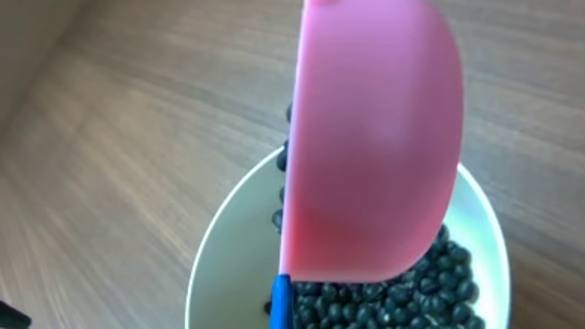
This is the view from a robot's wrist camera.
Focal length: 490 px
Range to pixel (328, 226) in centimeters? A rough figure will do.
Answer: Roughly 11 centimeters.
Note to self: check how much farther pixel (72, 200) is from the camera than pixel (268, 239). Answer in centimeters. A rough figure will do.
Answer: Roughly 28 centimeters.
Work out how far pixel (182, 320) is from the camera's viewpoint. Answer in centimeters. A rough figure will do.
Answer: Roughly 40 centimeters.
depth from camera for pixel (5, 144)
Answer in centimeters. A rough figure will do.
Answer: Roughly 78 centimeters.
How far does the camera sit from pixel (545, 310) in centimeters? A rough figure will do.
Answer: Roughly 26 centimeters.
Could you tell me how far apart pixel (545, 310) and pixel (72, 200) really are in centimeters? A rough figure will do.
Answer: Roughly 52 centimeters.
how far is it pixel (5, 144) to pixel (268, 239)
Answer in centimeters. A rough figure will do.
Answer: Roughly 66 centimeters.
Compute the depth of pixel (540, 200) in camera coordinates. Answer in centimeters. A rough figure will do.
Answer: Roughly 29 centimeters.
